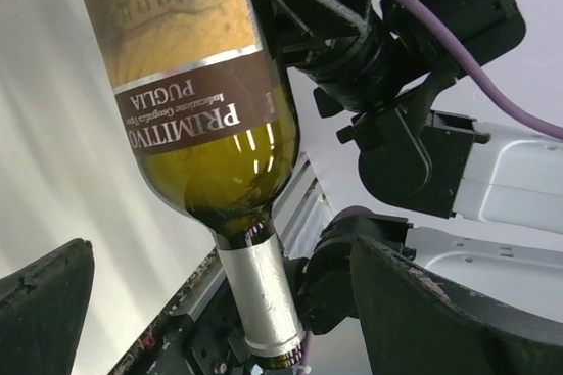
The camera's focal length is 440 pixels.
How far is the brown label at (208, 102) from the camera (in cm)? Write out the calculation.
True span ≈ 6.0 cm
Edges: (125, 126), (270, 86)
Span in the image = sqrt((270 - 125)^2 + (126 - 86)^2) = 150 px
Depth = focal length * true span / span in the image = 440 * 6.0 / 150 = 17.6 cm
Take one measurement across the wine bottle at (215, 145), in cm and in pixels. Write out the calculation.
True span ≈ 6.7 cm
Edges: (139, 167), (296, 124)
Span in the image = sqrt((296 - 139)^2 + (167 - 124)^2) = 163 px
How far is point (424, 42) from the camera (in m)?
0.26
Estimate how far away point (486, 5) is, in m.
0.25
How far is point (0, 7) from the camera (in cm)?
27.2
